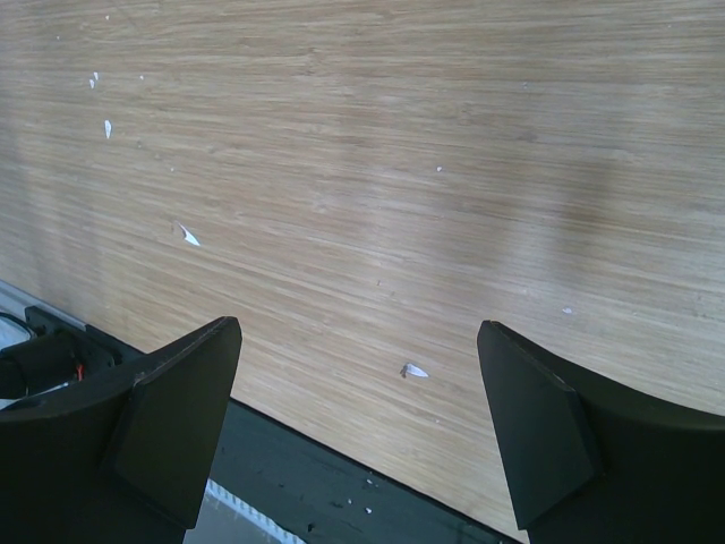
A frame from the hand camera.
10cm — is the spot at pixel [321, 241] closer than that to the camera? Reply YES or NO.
NO.
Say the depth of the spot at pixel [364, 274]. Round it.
Approx. 29cm.
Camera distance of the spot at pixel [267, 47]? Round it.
Approx. 29cm.
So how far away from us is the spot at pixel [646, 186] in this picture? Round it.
Approx. 20cm.
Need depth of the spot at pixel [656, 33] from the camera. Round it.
Approx. 18cm.
